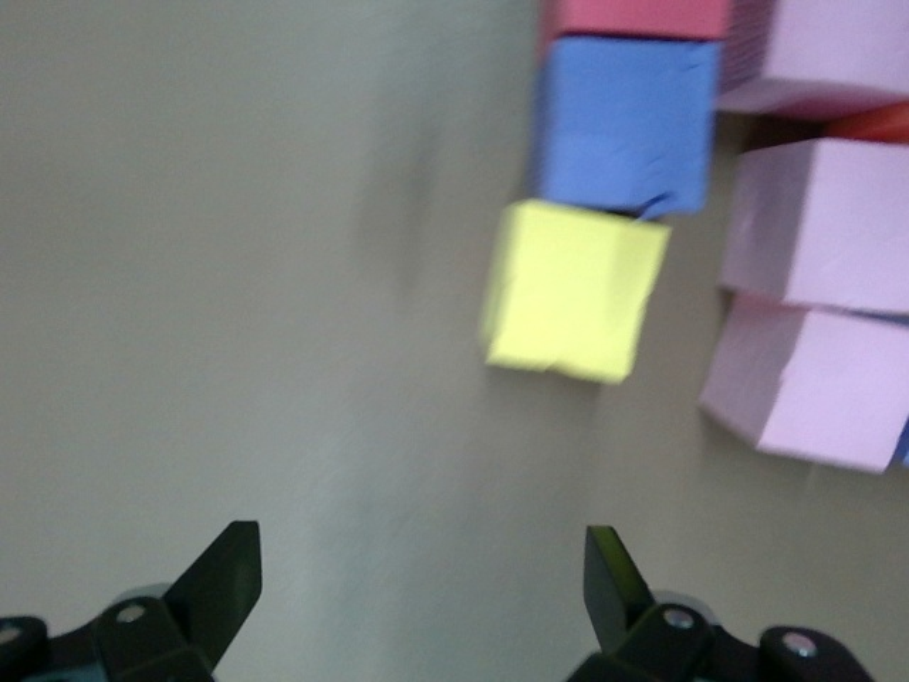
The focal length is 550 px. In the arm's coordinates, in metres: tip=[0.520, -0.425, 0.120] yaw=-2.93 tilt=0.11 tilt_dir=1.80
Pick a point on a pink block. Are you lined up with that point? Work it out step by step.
Pink block: pixel (810, 384)
Going straight down, the gripper lands at: (438, 417)
Offset right in the image ≈ 0.158 m
Offset up in the image ≈ 0.030 m
Image right, in the arm's axes = (cos(yaw), sin(yaw)) = (cos(-2.93), sin(-2.93)) = (-0.978, -0.210)
Image up, in the arm's axes = (-sin(yaw), cos(yaw)) = (0.210, -0.978)
Move = offset right × image right + offset up × image up = 0.158 × (-0.978, -0.210) + 0.030 × (0.210, -0.978) = (-0.148, -0.063) m
New position = tip + move = (0.520, -0.425) + (-0.148, -0.063) = (0.372, -0.488) m
Length of the move = √((-0.148)² + (-0.063)²) = 0.161 m
Lined up (within 0.02 m)? 0.161 ≥ 0.02, so no
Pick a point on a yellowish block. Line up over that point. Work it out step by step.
Yellowish block: pixel (575, 270)
Going straight down, the gripper lands at: (438, 417)
Offset right in the image ≈ 0.057 m
Offset up in the image ≈ 0.079 m
Image right, in the arm's axes = (cos(yaw), sin(yaw)) = (cos(-2.93), sin(-2.93)) = (-0.978, -0.210)
Image up, in the arm's axes = (-sin(yaw), cos(yaw)) = (0.210, -0.978)
Move = offset right × image right + offset up × image up = 0.057 × (-0.978, -0.210) + 0.079 × (0.210, -0.978) = (-0.039, -0.089) m
New position = tip + move = (0.520, -0.425) + (-0.039, -0.089) = (0.481, -0.514) m
Length of the move = √((-0.039)² + (-0.089)²) = 0.097 m
Lined up already (within 0.02 m)? 0.097 ≥ 0.02, so no
